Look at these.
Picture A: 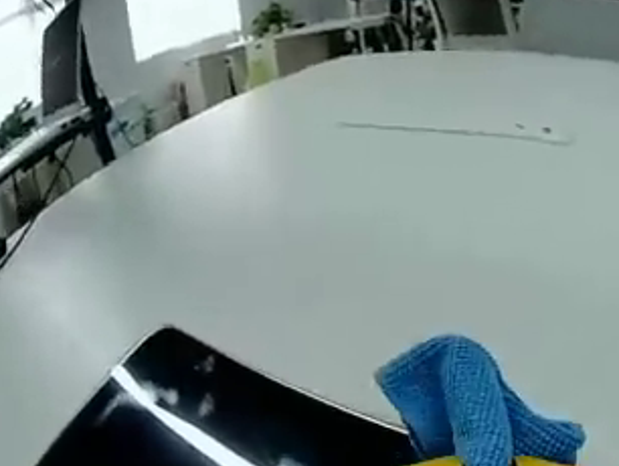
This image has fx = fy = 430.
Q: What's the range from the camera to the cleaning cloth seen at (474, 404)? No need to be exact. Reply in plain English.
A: The distance between the lens and the cleaning cloth seen at (474, 404) is 10 centimeters.
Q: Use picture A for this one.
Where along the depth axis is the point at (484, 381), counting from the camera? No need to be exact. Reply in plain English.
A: The photo places the point at (484, 381) at a depth of 10 centimeters.
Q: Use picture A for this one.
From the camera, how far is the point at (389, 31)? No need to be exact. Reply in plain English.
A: The depth at the point at (389, 31) is 407 centimeters.
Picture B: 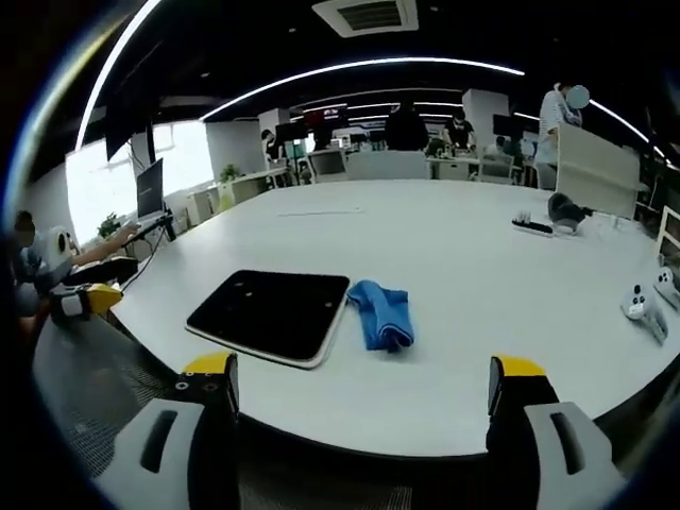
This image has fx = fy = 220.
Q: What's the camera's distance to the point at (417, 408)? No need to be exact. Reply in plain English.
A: In camera coordinates, the point at (417, 408) has a depth of 15 centimeters.
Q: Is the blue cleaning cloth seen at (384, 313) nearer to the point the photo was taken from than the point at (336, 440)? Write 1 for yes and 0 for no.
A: 0
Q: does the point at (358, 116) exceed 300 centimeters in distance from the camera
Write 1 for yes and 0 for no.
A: 1
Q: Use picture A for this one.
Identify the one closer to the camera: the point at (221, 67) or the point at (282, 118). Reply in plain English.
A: In the comparison between the point at (221, 67) and the point at (282, 118), the closer to the camera is the point at (282, 118).
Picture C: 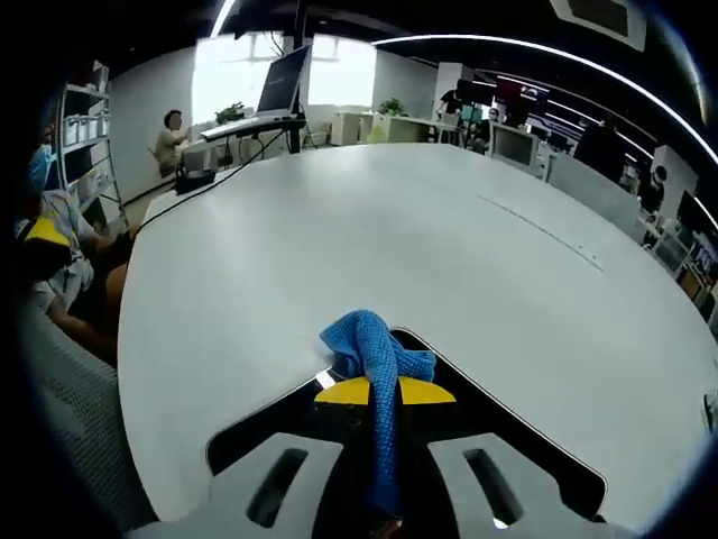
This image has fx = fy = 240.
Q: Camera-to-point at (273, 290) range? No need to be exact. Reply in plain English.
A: In camera coordinates, the point at (273, 290) has a depth of 18 centimeters.
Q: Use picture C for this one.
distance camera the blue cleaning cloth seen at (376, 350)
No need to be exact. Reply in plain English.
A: The blue cleaning cloth seen at (376, 350) appears at a camera distance of 11 centimeters.
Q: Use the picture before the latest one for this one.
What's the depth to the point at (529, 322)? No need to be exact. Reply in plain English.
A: Seen from the camera, the point at (529, 322) lies at a depth of 20 centimeters.
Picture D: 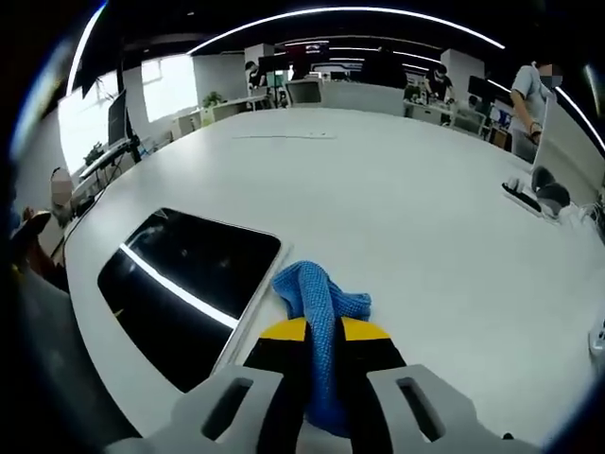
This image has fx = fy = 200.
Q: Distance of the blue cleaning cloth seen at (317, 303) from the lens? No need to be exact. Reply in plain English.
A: The depth of the blue cleaning cloth seen at (317, 303) is 10 centimeters.
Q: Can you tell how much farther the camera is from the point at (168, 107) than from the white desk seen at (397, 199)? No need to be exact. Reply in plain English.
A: The range offset of the point at (168, 107) beyond the white desk seen at (397, 199) is 298 centimeters.
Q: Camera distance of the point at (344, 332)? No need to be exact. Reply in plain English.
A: Looking through the camera, the point at (344, 332) is about 9 centimeters away.
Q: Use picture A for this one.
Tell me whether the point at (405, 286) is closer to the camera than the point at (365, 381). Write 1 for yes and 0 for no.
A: 0
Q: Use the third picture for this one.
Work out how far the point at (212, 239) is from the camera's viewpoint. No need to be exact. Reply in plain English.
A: The range from the camera to the point at (212, 239) is 23 centimeters.
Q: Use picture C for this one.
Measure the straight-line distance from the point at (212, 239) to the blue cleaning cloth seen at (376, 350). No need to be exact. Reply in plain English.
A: Measured in 3D, the distance from the point at (212, 239) to the blue cleaning cloth seen at (376, 350) is 24 centimeters.
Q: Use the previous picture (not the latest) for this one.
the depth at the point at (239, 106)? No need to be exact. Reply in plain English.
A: The point at (239, 106) appears at a camera distance of 202 centimeters.
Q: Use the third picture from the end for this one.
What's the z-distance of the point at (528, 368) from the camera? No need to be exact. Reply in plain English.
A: The point at (528, 368) appears at a camera distance of 7 centimeters.
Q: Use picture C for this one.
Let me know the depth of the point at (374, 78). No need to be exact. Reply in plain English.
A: The camera's distance to the point at (374, 78) comes out to 410 centimeters.
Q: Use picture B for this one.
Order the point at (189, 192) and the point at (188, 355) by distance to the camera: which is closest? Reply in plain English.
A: Between the point at (189, 192) and the point at (188, 355), the one more in the foreground is the point at (188, 355).
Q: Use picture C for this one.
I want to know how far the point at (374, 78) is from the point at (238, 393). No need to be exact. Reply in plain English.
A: Measured point to point, the point at (374, 78) and the point at (238, 393) are 603 centimeters apart.
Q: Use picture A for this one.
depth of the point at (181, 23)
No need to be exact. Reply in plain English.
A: The distance between the lens and the point at (181, 23) is 472 centimeters.
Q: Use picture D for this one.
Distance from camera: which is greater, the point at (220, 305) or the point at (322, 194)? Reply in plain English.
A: Between the point at (220, 305) and the point at (322, 194), the object deeper in the scene is the point at (322, 194).
